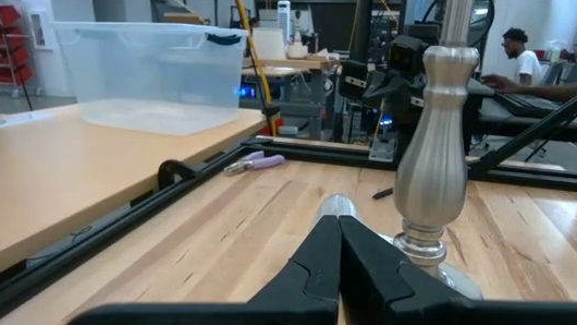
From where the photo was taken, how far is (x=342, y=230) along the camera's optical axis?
9.1 centimetres

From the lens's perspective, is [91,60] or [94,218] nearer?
[94,218]

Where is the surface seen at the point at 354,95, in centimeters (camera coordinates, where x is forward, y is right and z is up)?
(62.6, 11.8, 11.9)

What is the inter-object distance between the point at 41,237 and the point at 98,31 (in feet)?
1.806

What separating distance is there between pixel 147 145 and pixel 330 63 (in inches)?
59.93

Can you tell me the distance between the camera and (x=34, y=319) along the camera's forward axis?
32.8 cm

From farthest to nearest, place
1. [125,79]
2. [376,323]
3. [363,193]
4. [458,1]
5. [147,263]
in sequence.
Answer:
1. [125,79]
2. [363,193]
3. [147,263]
4. [458,1]
5. [376,323]

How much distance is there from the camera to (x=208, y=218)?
496mm

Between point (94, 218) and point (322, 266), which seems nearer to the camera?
point (322, 266)

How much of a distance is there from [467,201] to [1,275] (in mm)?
620

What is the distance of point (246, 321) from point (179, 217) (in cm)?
49.2

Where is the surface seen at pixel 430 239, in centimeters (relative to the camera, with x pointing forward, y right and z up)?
(27.0, 11.2, -6.1)

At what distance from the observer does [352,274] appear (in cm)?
8.1

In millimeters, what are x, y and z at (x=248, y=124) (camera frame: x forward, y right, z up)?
(871, -95, 91)

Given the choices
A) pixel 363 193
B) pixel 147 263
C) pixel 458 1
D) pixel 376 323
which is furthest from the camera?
pixel 363 193

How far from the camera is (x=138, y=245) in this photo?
43.6 centimetres

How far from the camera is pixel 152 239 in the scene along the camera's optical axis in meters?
0.450

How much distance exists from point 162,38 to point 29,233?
18.93 inches

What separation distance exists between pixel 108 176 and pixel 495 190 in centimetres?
64.6

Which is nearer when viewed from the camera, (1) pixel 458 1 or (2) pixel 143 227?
(1) pixel 458 1

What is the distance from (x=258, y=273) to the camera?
0.384 m

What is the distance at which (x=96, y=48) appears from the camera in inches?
32.23

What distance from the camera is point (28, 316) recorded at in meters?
0.330
